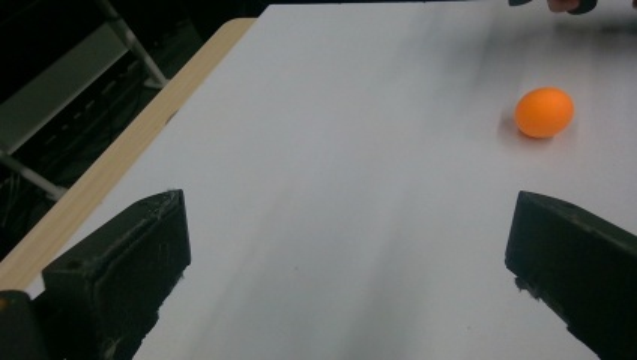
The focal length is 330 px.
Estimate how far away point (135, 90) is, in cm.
180.0
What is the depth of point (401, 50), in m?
0.387
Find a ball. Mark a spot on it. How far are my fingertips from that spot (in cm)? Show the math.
Where the fingertips would meet: at (348, 198), depth ≈ 11.2 cm
Ball: at (544, 113), depth ≈ 24.9 cm
Ahead = object depth - fingertip depth = 24.9 - 11.2 = 13.7 cm
Right of the fingertips ≈ 16.5 cm
Down from the fingertips ≈ -5.8 cm
Straight-line distance = √(ahead² + right² + down²) = √(13.7² + 16.5² + (-5.8)²) = 22.2 cm
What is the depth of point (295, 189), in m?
0.300
